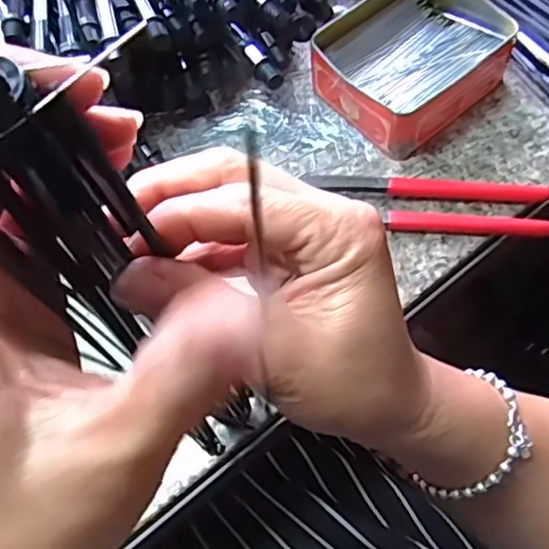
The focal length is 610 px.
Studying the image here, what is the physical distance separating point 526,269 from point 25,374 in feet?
3.236

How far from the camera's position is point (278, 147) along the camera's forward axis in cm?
44.7

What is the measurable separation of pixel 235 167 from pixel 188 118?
279 millimetres

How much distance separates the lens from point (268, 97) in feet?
1.530

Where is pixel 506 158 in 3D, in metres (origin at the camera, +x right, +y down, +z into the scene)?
(0.165, -0.083, 0.426)

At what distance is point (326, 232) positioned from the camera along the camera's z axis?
7.31 inches

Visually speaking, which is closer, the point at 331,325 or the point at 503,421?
the point at 331,325

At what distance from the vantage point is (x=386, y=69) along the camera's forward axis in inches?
17.39

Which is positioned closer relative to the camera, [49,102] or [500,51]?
[49,102]

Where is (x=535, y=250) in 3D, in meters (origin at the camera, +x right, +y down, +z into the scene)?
(0.431, -0.039, 0.986)

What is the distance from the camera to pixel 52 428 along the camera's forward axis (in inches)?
4.92

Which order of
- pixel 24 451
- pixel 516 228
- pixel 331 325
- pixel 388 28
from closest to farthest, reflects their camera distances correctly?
pixel 24 451
pixel 331 325
pixel 516 228
pixel 388 28

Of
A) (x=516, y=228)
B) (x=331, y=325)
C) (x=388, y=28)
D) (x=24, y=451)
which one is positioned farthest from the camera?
(x=388, y=28)

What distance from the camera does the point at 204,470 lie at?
13.93 inches

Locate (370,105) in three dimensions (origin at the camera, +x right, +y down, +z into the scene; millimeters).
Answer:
(64, -113, 407)

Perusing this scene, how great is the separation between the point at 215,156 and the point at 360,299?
6.6cm

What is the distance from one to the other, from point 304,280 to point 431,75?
0.975 ft

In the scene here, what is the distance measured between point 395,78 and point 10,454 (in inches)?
15.08

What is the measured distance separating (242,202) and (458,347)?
3.219 ft

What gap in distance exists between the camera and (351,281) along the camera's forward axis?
18.9 centimetres

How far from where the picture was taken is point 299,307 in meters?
0.194

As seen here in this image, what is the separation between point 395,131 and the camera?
40.4 centimetres
